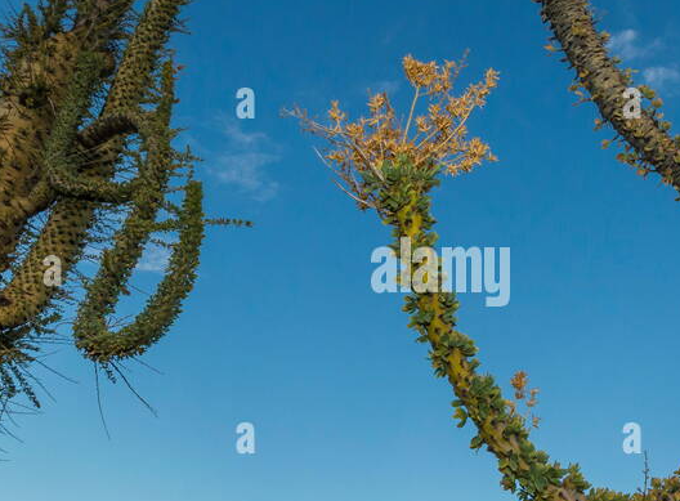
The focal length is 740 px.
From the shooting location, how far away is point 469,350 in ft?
10.2

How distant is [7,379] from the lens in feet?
25.3

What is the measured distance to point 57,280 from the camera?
7.98m

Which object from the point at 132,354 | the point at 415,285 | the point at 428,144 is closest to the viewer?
the point at 415,285

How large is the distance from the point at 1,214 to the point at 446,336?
6.23m

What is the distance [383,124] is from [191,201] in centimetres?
414

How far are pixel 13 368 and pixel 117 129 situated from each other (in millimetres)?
2745

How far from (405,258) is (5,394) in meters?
5.87

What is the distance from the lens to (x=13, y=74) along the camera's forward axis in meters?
9.04

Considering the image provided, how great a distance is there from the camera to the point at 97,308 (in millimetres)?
7544

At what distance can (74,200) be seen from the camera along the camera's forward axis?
8.35 m

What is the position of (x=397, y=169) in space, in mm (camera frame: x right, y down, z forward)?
(281, -351, 3411)

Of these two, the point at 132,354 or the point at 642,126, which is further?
the point at 132,354

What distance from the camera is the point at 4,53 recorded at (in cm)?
932

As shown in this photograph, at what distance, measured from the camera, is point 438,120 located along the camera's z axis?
4.26m

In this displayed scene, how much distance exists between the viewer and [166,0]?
369 inches

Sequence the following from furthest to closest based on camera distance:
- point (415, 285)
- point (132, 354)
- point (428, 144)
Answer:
point (132, 354) > point (428, 144) > point (415, 285)

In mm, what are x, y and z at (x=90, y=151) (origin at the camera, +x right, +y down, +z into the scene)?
(-2666, -1031, 8842)

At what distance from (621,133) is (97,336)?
5274 mm

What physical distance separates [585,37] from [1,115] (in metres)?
6.81

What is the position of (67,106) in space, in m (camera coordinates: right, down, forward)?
(-2.88, -1.51, 8.83)

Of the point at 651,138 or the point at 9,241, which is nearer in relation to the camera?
the point at 651,138
